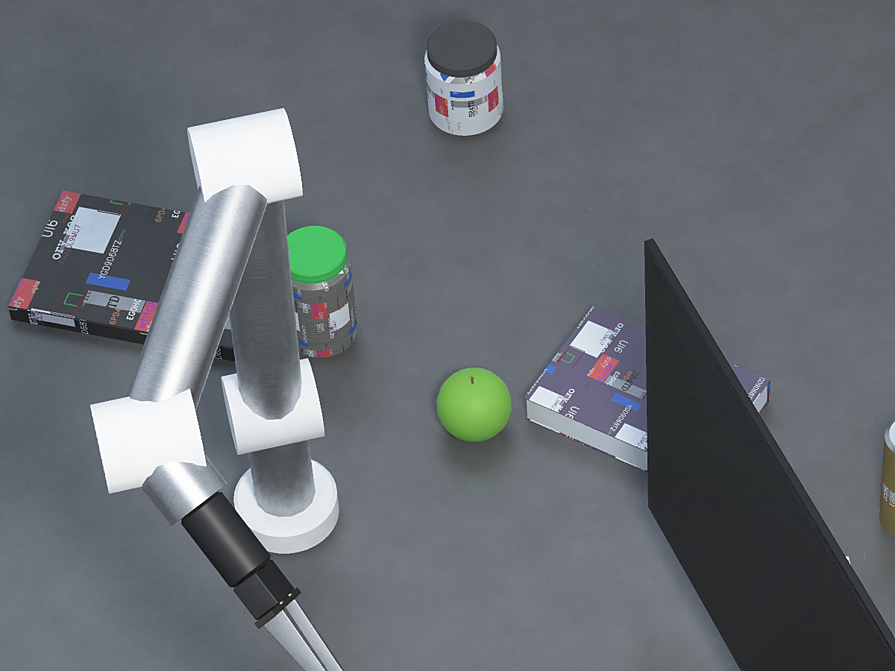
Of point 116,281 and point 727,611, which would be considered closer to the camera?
point 727,611

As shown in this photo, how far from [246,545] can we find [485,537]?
55.1 centimetres

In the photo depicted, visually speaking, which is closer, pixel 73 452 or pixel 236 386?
pixel 236 386

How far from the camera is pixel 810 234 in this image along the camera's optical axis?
368.7 centimetres

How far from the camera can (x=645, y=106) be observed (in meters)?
3.819

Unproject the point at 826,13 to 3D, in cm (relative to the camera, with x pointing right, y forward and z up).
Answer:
(41.9, 389.6, 35.5)

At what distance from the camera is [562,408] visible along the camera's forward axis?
3509mm

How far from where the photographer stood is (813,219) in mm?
3700

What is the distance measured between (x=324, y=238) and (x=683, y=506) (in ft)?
1.756

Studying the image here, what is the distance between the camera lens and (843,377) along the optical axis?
3.559 metres

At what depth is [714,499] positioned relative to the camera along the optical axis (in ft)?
10.184

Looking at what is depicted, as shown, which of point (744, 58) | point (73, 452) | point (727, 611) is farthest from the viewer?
point (744, 58)

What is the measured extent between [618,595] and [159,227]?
26.41 inches

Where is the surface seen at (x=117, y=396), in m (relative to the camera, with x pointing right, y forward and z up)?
(-0.336, 3.593, -0.062)

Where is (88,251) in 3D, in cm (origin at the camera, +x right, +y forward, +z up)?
(-37.6, 369.5, 8.8)

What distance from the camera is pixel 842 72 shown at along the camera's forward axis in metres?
3.836

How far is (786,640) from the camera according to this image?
3.033 metres

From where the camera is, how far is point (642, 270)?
366.6cm

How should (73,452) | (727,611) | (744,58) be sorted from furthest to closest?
(744,58), (73,452), (727,611)

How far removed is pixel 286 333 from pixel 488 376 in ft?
1.154

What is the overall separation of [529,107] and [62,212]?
51.9 centimetres

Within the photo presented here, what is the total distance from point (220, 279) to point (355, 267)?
734mm

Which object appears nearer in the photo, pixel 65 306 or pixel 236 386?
pixel 236 386
